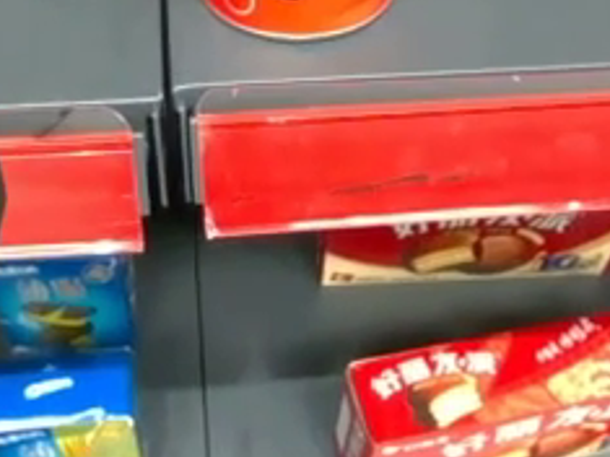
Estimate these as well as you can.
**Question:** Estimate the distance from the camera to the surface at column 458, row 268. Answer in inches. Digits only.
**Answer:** 27.1

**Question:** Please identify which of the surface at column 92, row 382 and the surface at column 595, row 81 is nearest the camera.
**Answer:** surface at column 595, row 81

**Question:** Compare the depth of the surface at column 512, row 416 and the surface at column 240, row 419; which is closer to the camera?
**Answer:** surface at column 512, row 416

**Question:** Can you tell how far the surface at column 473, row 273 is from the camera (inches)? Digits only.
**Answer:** 27.3

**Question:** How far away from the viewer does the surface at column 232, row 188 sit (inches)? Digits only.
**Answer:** 10.5

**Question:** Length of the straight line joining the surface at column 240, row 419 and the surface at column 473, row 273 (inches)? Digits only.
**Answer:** 8.7

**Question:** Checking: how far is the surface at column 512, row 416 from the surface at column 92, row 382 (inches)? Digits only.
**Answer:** 10.0

